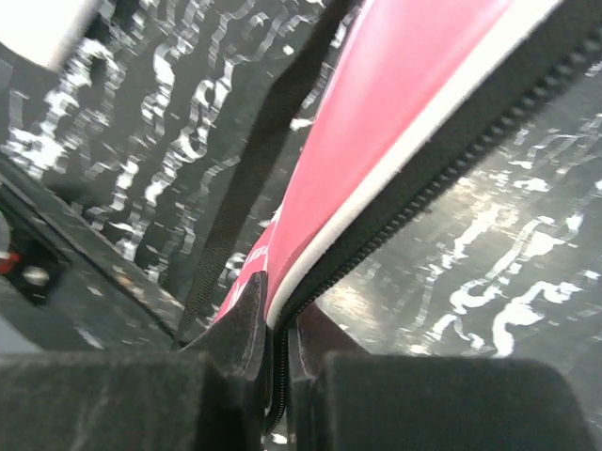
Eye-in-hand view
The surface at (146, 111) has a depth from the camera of 39.2 cm.
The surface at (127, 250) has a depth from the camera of 41.0 cm.
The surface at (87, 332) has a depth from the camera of 42.8 cm.
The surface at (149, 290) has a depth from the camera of 41.7 cm.
